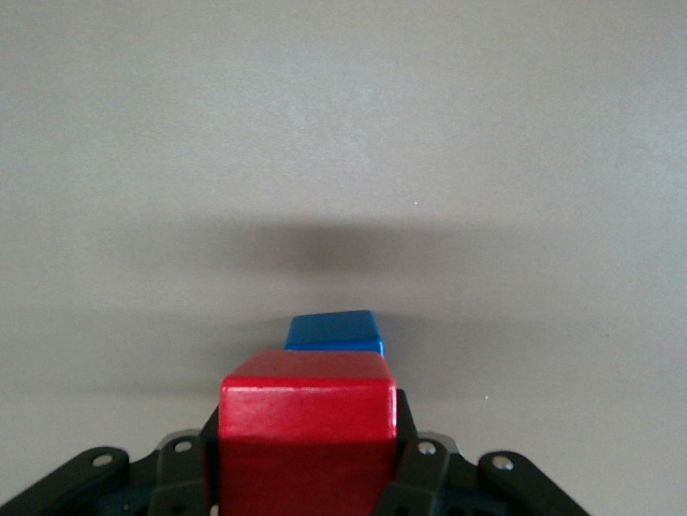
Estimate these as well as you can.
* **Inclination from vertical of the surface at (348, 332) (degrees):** 2
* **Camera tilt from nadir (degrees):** 10
